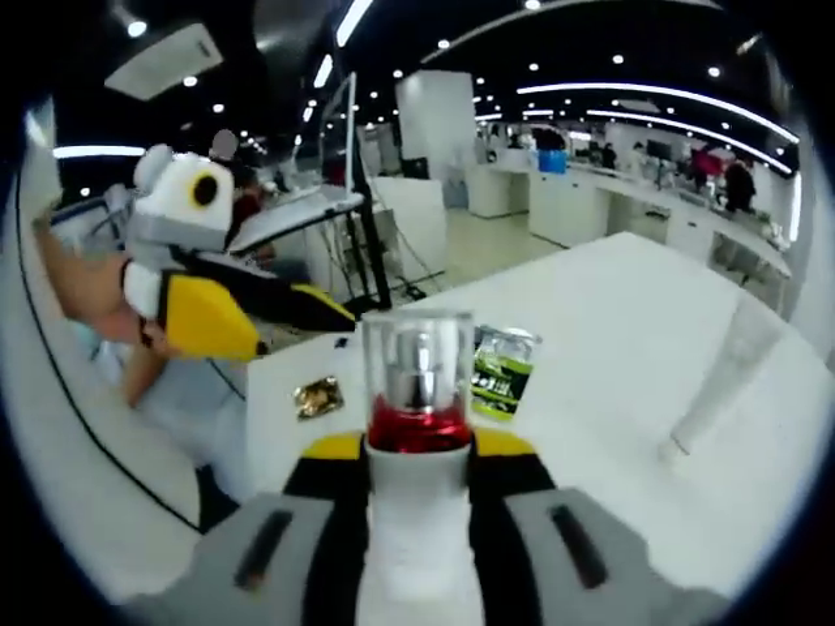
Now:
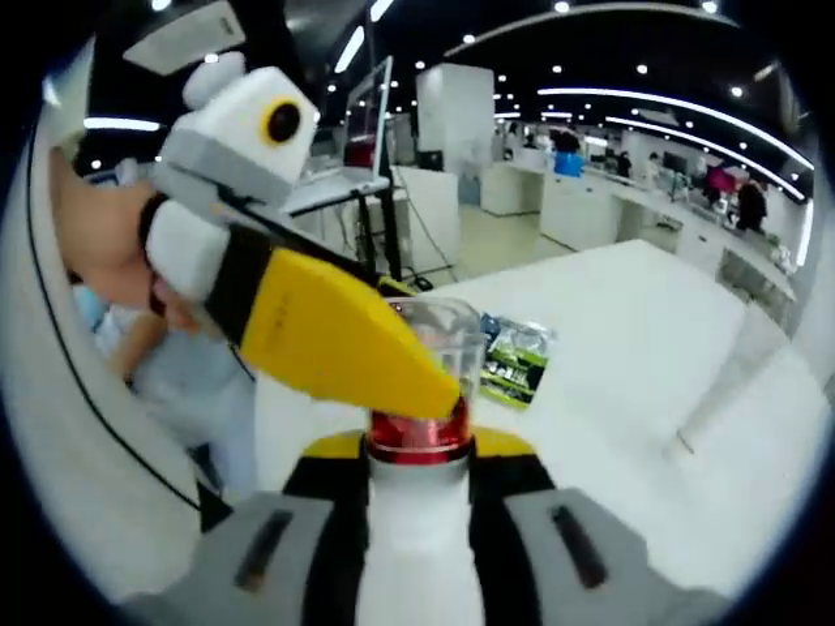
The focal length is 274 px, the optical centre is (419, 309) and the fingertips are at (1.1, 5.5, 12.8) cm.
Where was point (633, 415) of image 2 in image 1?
[625, 416]
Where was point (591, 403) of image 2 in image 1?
[580, 408]
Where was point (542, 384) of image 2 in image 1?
[526, 392]
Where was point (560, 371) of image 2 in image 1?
[546, 376]
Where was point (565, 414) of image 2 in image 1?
[554, 419]
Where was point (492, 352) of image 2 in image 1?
[475, 362]
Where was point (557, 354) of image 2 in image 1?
[543, 360]
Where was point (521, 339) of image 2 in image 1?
[504, 347]
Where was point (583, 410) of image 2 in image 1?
[572, 415]
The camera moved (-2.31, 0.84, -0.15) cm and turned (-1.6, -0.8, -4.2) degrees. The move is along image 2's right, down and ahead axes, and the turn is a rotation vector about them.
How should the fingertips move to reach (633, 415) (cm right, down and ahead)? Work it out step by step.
In image 1: (625, 416)
Lens distortion: too large to triangulate
Estimated depth ≈ 22.8 cm
Right of the camera ≈ 25.0 cm
Down from the camera ≈ 12.3 cm
Offset = (right, down, depth) − fingertips = (25.0, 12.3, 22.8) − (1.1, 5.5, 12.8) = (23.9, 6.8, 10.0) cm
Would the fingertips close on that exact spot? no
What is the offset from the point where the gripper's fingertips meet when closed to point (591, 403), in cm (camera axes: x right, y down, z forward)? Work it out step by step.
In image 1: (580, 408)
Lens distortion: too large to triangulate
Estimated depth ≈ 25.5 cm
Right of the camera ≈ 19.8 cm
Down from the camera ≈ 10.8 cm
Offset = (right, down, depth) − fingertips = (19.8, 10.8, 25.5) − (1.1, 5.5, 12.8) = (18.7, 5.3, 12.7) cm
Would the fingertips close on that exact spot? no
